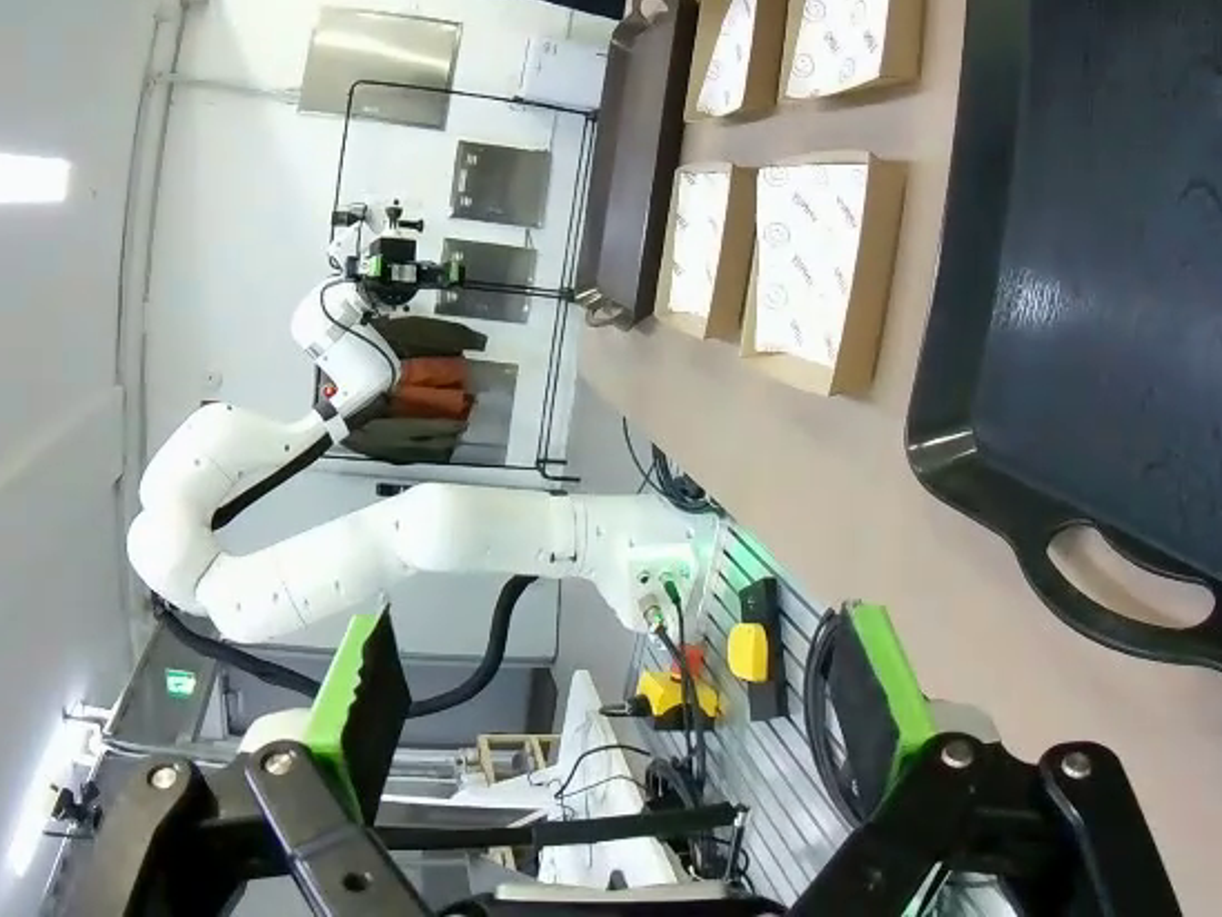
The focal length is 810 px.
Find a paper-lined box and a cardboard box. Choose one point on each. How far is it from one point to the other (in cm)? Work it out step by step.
Paper-lined box: at (713, 194), depth ≈ 65.2 cm
Cardboard box: at (737, 58), depth ≈ 63.8 cm
Gap across the image ≈ 12.2 cm
Depth gap = 65.2 - 63.8 = 1.4 cm
Total distance = √(gap across the image² + depth gap²) = √(12.2² + 1.4²) = 12.3 cm
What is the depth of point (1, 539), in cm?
246.5
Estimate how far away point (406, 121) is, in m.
4.171
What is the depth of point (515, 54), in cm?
419.8
